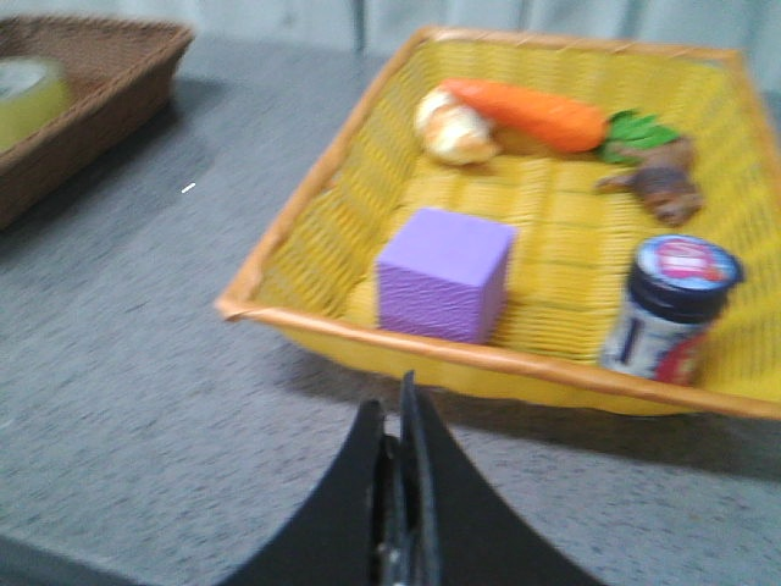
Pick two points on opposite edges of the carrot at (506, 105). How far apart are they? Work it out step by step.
Physical size ~ 13.8 cm
Opposite edges: (442, 85), (604, 137)
Size in pixels = sqrt((604 - 442)**2 + (137 - 85)**2) = 170 px
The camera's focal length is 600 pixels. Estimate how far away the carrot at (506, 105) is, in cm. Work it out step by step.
Depth = focal length * physical size / size in pixels = 600 * 13.8 / 170 = 48.7 cm
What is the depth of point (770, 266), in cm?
33.6
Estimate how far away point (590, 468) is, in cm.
30.1
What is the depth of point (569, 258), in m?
0.420
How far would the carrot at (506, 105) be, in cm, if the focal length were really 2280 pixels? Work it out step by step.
Depth = focal length * physical size / size in pixels = 2280 * 13.8 / 170 = 185.1 cm
